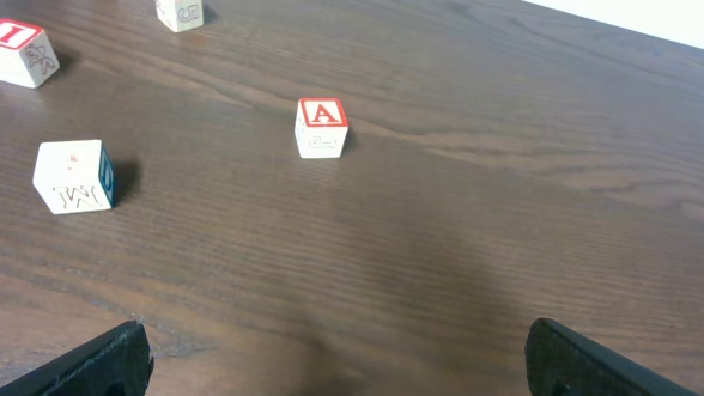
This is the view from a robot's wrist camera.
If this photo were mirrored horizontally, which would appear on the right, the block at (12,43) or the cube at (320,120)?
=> the block
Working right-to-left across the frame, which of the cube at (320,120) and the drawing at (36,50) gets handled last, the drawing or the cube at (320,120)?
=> the drawing
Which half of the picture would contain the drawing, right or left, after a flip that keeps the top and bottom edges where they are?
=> right
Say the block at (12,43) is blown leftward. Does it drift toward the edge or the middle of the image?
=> the edge
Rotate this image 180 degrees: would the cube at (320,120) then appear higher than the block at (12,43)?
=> yes
